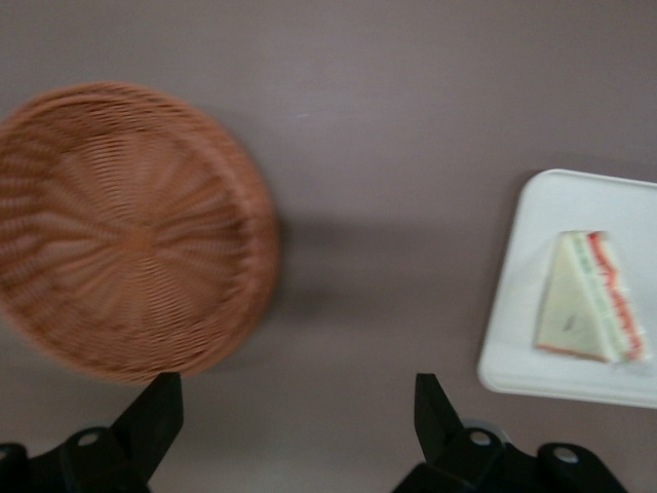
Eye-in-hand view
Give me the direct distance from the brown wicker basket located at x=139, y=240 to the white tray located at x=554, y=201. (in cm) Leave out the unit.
45.0
